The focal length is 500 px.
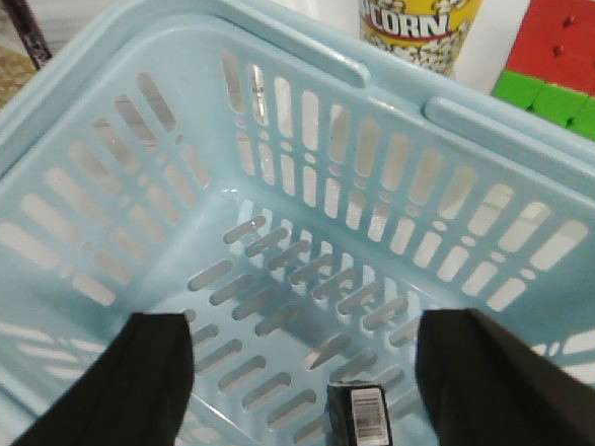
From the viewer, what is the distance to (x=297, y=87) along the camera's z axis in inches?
11.01

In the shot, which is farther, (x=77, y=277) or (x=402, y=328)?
(x=402, y=328)

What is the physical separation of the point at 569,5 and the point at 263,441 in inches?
15.10

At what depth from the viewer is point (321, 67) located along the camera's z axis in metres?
0.26

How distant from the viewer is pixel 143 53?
274mm

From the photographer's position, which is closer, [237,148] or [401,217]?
[401,217]

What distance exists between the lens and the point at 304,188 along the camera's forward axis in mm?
371

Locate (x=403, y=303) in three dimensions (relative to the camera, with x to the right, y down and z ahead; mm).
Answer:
(80, 60, 377)

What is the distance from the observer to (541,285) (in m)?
0.29

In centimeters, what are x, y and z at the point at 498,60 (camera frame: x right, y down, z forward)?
(18.5, -15.0, 46.3)

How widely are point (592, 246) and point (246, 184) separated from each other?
0.836 feet

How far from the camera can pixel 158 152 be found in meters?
0.33

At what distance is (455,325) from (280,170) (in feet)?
0.90

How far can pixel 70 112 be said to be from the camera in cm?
25.3

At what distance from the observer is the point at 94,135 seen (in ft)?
0.89

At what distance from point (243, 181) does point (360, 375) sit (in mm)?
177

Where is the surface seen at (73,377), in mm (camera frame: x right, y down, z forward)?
(-108, 74, 243)

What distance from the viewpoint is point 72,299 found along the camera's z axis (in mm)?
316

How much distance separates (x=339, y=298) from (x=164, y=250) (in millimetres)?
140

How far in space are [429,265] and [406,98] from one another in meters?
0.14

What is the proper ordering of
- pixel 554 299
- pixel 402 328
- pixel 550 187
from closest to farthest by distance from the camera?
pixel 550 187 → pixel 554 299 → pixel 402 328

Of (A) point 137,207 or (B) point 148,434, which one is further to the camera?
(A) point 137,207

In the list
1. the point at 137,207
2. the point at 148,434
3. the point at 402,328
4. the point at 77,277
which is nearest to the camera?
the point at 148,434
